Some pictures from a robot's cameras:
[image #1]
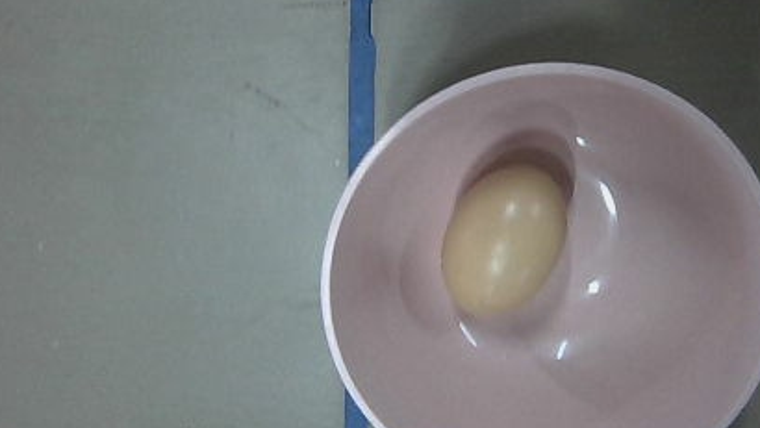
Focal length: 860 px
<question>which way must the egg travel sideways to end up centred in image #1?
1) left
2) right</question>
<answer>1</answer>
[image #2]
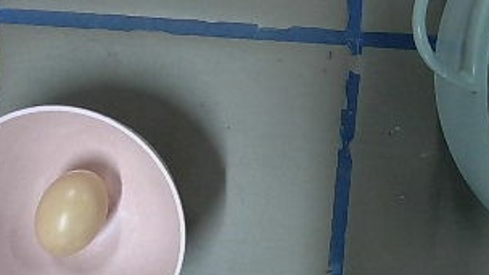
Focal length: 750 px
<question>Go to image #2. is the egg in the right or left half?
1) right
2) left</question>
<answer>2</answer>
